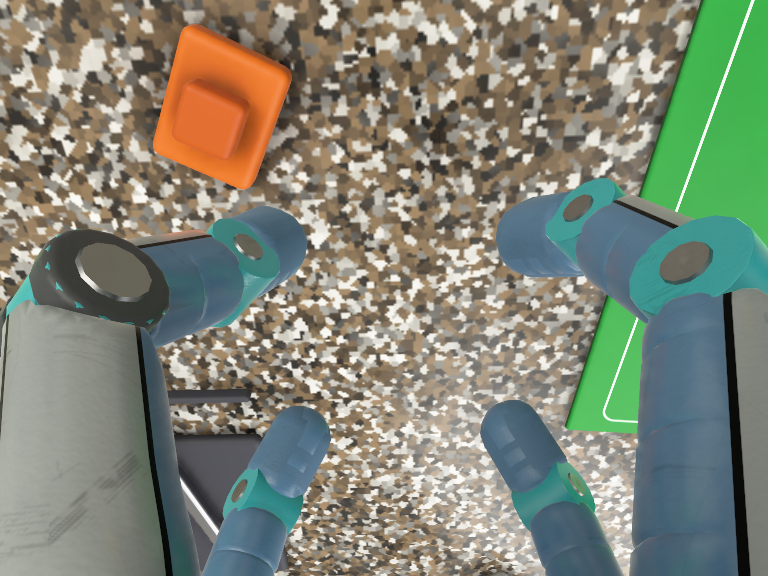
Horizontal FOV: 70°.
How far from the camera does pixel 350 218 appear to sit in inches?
9.30

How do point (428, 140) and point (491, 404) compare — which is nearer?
point (428, 140)

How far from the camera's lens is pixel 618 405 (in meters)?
0.283

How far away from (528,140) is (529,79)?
0.076 feet

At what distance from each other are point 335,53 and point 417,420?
0.188 m

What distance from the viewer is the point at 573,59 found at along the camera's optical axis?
7.97 inches

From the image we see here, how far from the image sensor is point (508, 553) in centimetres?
35.5

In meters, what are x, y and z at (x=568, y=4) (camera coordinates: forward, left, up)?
(0.193, -0.065, 0.101)

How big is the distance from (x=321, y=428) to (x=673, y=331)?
0.094 metres

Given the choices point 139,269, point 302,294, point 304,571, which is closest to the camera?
point 139,269

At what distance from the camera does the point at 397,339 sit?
0.269 meters

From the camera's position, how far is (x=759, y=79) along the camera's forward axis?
20.1 cm

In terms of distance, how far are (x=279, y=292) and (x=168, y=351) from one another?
6.9cm

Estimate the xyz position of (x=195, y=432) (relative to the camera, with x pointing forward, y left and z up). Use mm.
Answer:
(303, 105, -80)

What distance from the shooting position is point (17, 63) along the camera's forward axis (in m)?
0.206

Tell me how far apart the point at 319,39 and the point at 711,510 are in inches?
7.75

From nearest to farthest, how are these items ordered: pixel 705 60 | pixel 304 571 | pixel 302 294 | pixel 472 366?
1. pixel 705 60
2. pixel 302 294
3. pixel 472 366
4. pixel 304 571

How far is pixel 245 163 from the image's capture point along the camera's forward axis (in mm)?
210

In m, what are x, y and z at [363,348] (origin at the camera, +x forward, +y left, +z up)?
(0.272, 0.010, -0.030)

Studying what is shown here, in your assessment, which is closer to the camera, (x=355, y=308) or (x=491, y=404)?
(x=355, y=308)

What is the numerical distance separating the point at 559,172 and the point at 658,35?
0.191 ft

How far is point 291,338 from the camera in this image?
0.884 feet

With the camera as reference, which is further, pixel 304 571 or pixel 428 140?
pixel 304 571
